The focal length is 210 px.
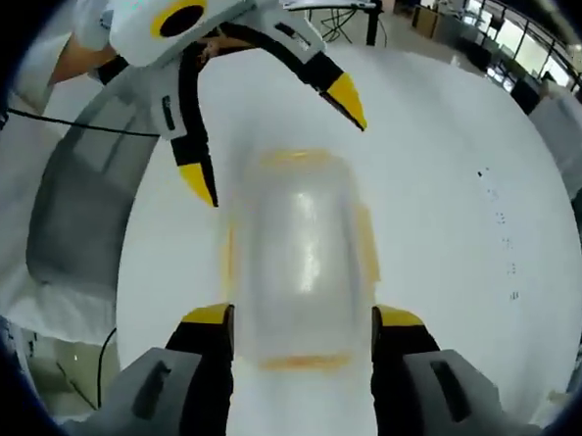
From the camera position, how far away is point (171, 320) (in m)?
0.20

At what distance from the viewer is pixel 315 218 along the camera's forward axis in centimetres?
23.6

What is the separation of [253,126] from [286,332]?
0.29 meters

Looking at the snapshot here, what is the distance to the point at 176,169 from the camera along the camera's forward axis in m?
0.29

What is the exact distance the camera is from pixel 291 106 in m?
0.32

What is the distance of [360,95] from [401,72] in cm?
19.6

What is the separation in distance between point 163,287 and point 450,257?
0.36 meters

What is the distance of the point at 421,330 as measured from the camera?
69mm

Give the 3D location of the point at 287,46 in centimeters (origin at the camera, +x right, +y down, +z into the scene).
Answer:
(-0.3, -10.3, 9.3)

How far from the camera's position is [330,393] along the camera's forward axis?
0.16 metres

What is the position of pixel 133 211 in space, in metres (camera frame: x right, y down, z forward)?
(-0.259, -0.011, 0.269)

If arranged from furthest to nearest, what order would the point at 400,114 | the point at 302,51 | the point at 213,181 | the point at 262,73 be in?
the point at 262,73
the point at 400,114
the point at 213,181
the point at 302,51

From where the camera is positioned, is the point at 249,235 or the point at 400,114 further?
the point at 400,114

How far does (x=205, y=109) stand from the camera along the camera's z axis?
0.35 m

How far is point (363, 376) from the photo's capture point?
6.35 inches

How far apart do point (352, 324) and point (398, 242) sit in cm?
10.6

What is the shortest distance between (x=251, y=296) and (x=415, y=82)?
0.54 m

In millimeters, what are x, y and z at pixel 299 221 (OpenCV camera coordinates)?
(10, 4, 237)

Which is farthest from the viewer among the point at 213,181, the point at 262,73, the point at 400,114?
the point at 262,73

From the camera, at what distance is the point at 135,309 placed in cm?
20.7

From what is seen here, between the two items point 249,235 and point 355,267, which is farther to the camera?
point 249,235

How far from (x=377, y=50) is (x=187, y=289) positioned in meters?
0.73

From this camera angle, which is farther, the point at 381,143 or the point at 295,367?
the point at 381,143
